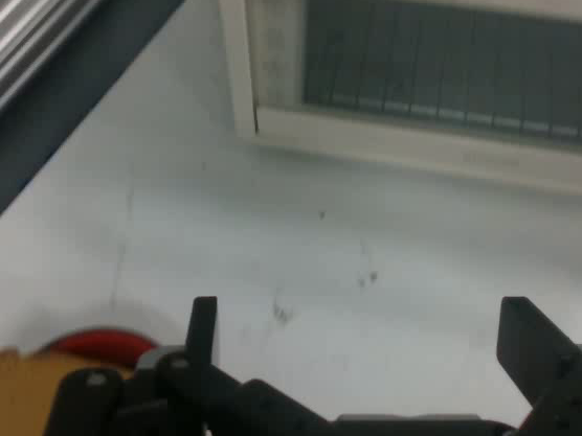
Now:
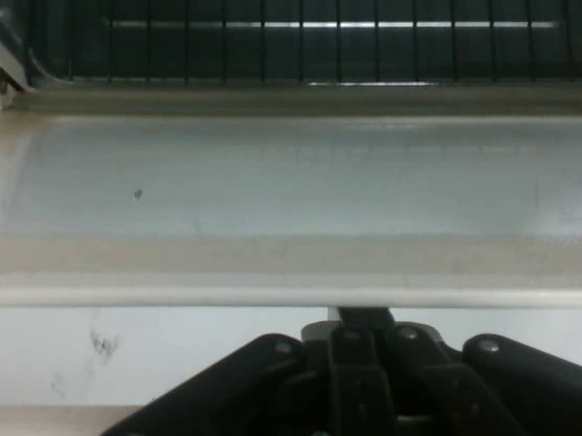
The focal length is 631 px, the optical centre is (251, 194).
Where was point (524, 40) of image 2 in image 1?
out of view
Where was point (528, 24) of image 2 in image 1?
out of view
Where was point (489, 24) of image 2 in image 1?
out of view
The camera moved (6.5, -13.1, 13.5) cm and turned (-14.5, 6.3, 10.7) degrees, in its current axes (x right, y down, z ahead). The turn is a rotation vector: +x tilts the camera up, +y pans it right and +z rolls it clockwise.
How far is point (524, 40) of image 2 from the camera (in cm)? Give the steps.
Match in image 1: out of view, so can't triangulate
Estimated depth ≈ 41.6 cm
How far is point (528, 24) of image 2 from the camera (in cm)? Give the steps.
Match in image 1: out of view, so can't triangulate
Estimated depth ≈ 41.9 cm
